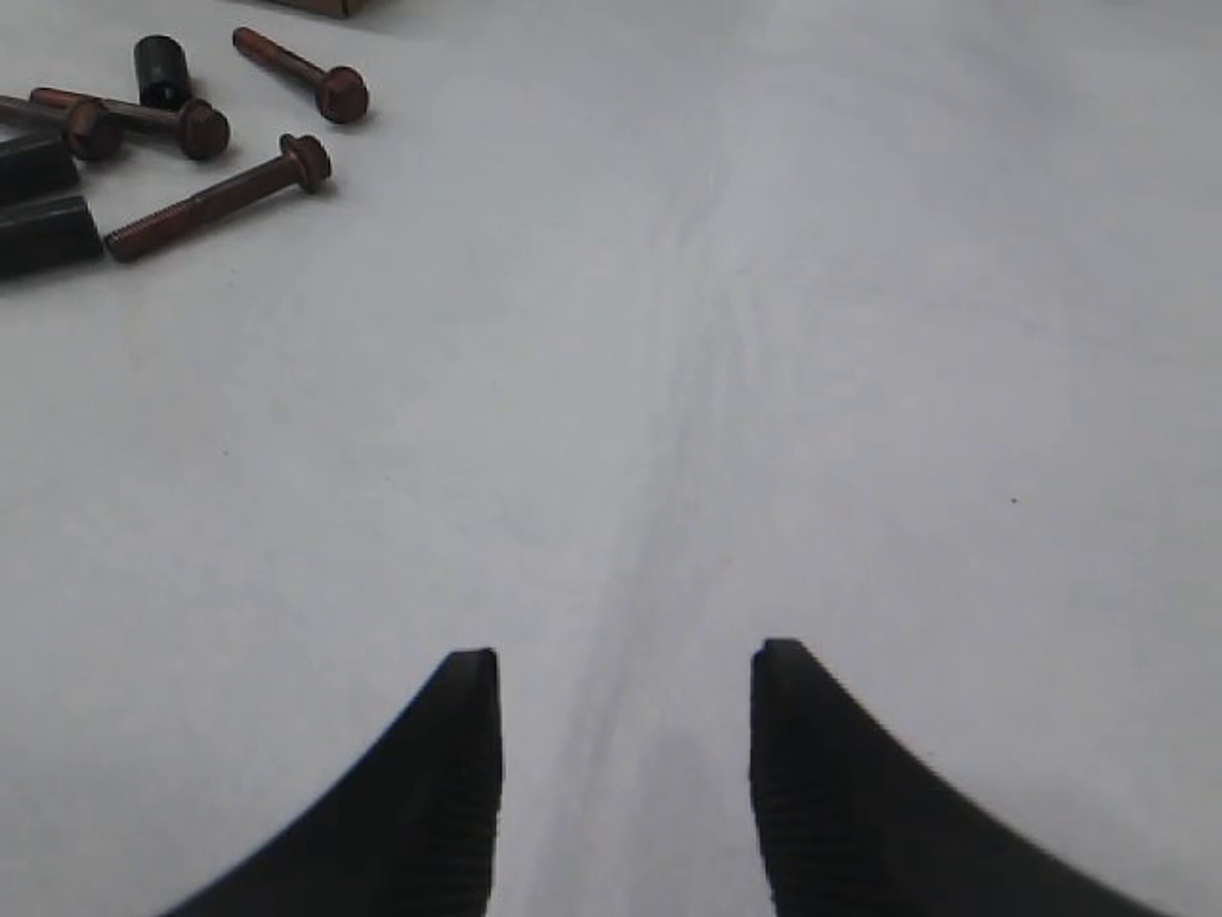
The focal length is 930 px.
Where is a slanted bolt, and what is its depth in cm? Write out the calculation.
Location: (220, 197)
Endpoints: (115, 257), (325, 152)
Apparent size = √((325 − 115)² + (257 − 152)²) = 235 px
True size ≈ 7.4 cm
Depth = focal length × true size / apparent size = 930 × 7.4 / 235 = 29.3 cm
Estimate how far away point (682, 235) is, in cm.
32.8
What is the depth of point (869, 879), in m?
0.072
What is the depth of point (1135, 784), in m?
0.218
